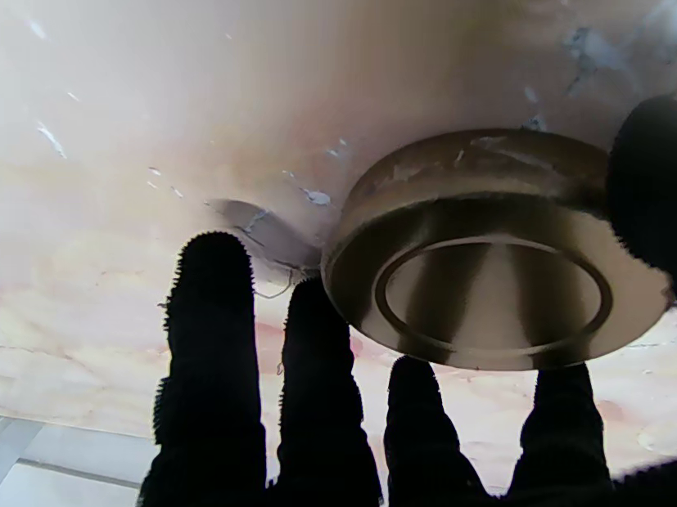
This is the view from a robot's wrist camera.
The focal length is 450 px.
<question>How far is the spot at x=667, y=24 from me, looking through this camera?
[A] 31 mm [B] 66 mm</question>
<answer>B</answer>
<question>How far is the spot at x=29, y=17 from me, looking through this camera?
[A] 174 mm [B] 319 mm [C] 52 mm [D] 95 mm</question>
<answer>D</answer>
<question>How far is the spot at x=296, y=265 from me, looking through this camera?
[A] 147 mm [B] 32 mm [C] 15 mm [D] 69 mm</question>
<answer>A</answer>
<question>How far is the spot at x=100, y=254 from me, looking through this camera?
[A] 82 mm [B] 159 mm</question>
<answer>B</answer>
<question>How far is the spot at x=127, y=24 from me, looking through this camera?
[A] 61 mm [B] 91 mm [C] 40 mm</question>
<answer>B</answer>
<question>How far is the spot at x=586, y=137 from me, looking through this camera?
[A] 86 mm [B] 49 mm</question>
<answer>A</answer>
